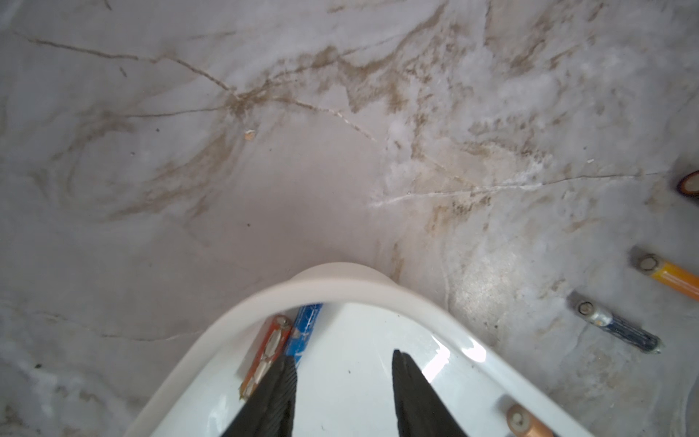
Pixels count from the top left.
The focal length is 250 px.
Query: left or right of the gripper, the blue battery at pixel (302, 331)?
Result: Left
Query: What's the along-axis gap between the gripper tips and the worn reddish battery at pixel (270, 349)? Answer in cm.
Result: Roughly 2.6 cm
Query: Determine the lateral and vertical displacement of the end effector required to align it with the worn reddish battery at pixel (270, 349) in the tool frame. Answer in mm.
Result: Left: 39 mm, down: 24 mm
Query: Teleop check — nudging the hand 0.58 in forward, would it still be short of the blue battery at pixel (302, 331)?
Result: Yes
